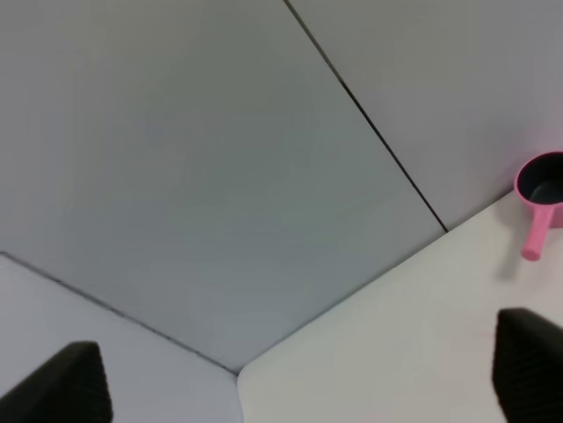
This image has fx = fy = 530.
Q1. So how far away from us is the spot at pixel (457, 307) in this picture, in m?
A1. 0.730 m.

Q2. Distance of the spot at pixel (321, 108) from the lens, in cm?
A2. The depth is 61.5 cm.

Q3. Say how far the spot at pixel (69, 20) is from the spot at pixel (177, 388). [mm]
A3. Somewhere around 497 mm.

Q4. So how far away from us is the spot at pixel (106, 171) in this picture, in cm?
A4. Its depth is about 60.7 cm.

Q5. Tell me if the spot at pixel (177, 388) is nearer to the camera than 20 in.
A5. no

